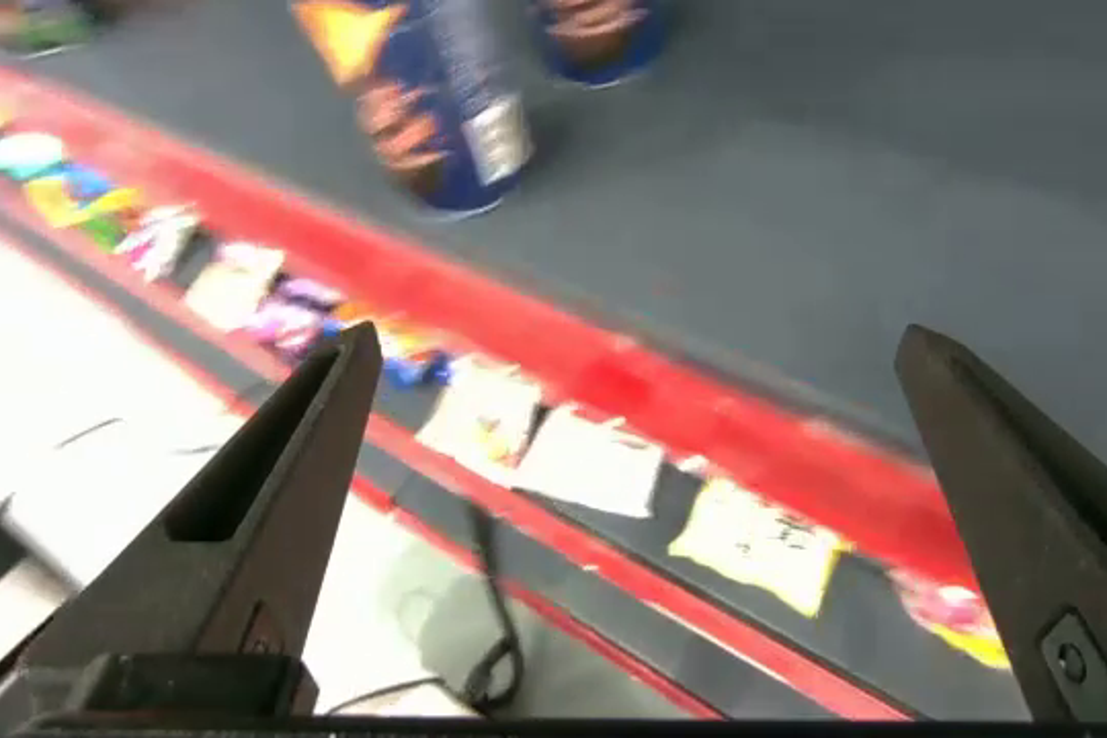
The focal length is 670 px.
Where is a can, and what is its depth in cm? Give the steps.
Location: (597, 33)
Endpoints: (540, 43), (661, 43)
Size in the image = 661 - 540 = 121 px
True size: about 6.1 cm
Distance from the camera = focal length * true size / size in the image = 670 * 6.1 / 121 = 33.8 cm
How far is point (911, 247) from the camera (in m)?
0.267
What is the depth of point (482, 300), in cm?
29.9
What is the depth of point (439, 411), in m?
0.736
